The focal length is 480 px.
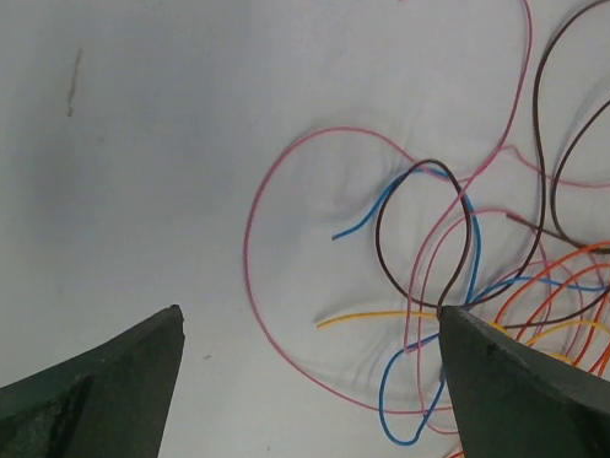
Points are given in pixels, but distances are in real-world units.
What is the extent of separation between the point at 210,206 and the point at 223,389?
84 mm

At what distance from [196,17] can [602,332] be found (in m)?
0.260

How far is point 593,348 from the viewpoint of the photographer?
26.0 centimetres

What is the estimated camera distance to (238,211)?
20.7 centimetres

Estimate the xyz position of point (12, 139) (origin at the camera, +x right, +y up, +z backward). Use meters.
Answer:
(-0.111, 0.034, -0.185)

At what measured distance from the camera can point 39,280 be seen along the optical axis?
19.3 cm

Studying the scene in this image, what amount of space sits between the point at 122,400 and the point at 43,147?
0.413ft

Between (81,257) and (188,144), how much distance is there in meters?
0.063

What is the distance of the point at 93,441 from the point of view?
0.088 m

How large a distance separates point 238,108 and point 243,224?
4.8 cm

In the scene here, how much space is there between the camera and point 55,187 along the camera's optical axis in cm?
19.0

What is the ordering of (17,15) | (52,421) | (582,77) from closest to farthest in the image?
(52,421)
(17,15)
(582,77)

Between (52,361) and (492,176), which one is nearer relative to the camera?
(52,361)

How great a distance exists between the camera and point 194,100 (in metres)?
0.197

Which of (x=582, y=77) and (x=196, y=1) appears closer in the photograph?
(x=196, y=1)

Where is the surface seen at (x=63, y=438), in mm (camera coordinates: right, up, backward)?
(-40, -35, -78)

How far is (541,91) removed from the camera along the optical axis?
0.231 meters

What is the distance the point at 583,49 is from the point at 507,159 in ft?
0.211

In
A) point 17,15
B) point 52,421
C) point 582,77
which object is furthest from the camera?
point 582,77

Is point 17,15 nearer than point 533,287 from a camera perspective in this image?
Yes

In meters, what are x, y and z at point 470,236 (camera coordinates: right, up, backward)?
(0.081, -0.004, -0.233)

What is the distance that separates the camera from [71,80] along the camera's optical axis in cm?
18.7

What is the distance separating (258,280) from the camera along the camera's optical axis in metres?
0.213
